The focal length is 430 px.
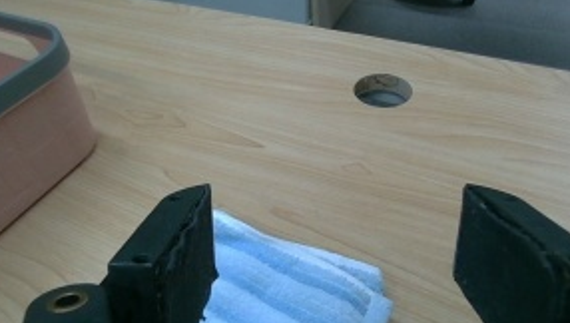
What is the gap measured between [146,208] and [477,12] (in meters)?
1.685

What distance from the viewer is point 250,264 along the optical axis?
0.230 meters

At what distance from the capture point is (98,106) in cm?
38.4

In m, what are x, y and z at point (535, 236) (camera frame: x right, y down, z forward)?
(0.043, 0.013, 0.072)

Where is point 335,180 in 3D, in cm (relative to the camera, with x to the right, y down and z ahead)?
(3.5, 1.3, 29.9)

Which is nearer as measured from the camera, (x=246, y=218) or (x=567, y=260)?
(x=567, y=260)

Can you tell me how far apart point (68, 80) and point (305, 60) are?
8.12 inches

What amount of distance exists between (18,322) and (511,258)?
260 mm

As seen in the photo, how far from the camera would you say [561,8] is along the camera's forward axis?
1622 mm

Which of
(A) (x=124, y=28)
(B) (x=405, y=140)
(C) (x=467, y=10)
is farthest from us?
(C) (x=467, y=10)

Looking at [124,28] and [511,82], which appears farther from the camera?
[124,28]

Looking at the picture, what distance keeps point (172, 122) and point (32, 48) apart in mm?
153

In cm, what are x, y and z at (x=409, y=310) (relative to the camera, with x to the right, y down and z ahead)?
(6.7, 8.0, 22.6)

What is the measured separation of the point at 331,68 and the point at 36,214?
264mm

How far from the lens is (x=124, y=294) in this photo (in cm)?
6.7

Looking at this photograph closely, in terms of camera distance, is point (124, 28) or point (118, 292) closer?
point (118, 292)

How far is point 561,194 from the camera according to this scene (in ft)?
0.902

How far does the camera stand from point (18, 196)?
288mm

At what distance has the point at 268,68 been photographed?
16.03 inches

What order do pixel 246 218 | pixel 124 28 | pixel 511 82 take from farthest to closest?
1. pixel 124 28
2. pixel 511 82
3. pixel 246 218

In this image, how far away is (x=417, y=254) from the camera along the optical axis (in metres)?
0.251

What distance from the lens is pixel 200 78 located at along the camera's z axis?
404 mm

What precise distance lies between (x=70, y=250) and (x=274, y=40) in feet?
0.907
